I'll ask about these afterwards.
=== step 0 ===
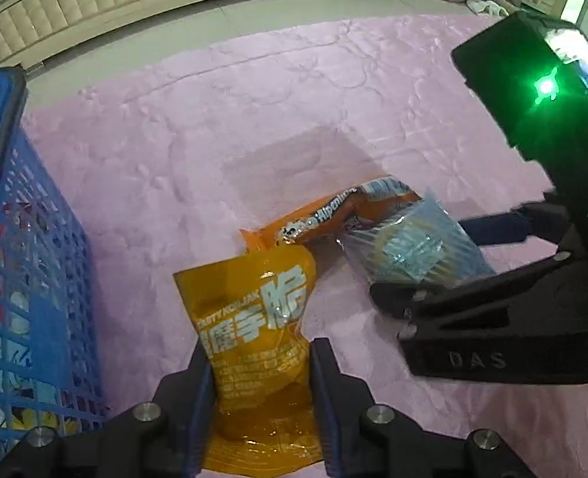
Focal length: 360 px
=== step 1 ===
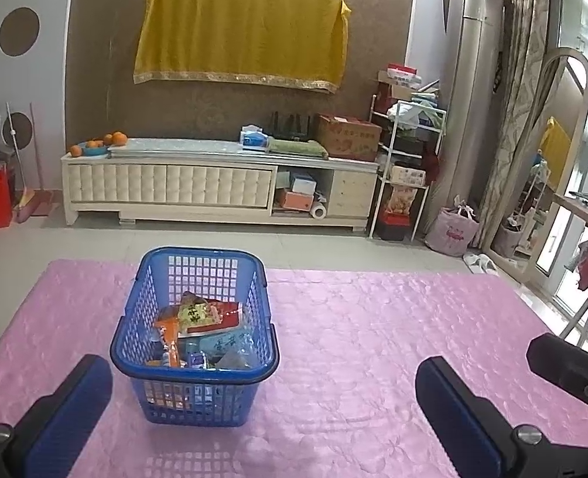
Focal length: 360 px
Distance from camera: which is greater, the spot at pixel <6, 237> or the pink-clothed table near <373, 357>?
Out of the spot at pixel <6, 237> and the pink-clothed table near <373, 357>, the one further from the camera is the spot at pixel <6, 237>.
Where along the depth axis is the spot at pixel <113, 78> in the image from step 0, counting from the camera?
The distance between the lens and the spot at pixel <113, 78> in the image from step 0 is 30.3 cm.
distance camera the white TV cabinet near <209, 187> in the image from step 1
The white TV cabinet near <209, 187> in the image from step 1 lies at roughly 180.5 cm from the camera.
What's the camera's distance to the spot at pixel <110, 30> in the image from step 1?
The depth of the spot at pixel <110, 30> in the image from step 1 is 159.4 cm.
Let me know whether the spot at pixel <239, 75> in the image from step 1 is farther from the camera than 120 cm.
yes
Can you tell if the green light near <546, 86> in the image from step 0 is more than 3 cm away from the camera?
yes
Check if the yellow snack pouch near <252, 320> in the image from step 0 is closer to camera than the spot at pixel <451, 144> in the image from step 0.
yes
